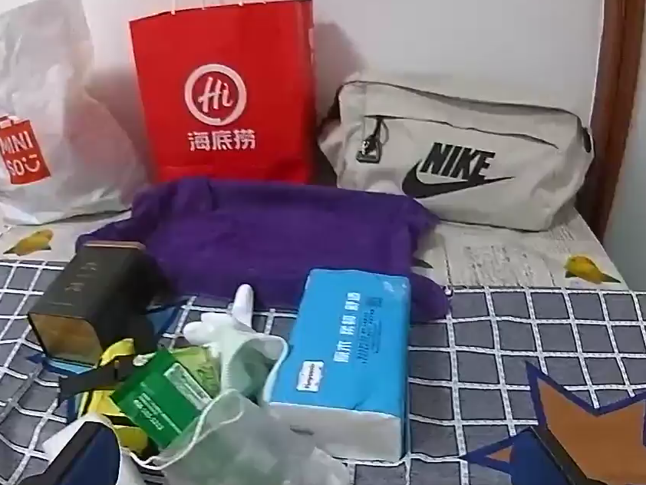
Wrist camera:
If the blue pack rested centered on top of the grey Nike bag at 482,156, would it hide the grey Nike bag at 482,156 from a camera looking straight down? Return JSON.
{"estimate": "no"}
Holding which one near the lens would still let the robot see more of the scene, the grey Nike bag at 482,156 or the blue pack? Return JSON.
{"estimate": "the blue pack"}
Suppose you stand behind the camera facing the same way. Which shoulder, left or right, is the grey Nike bag at 482,156 closer to? Return JSON.
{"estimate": "right"}
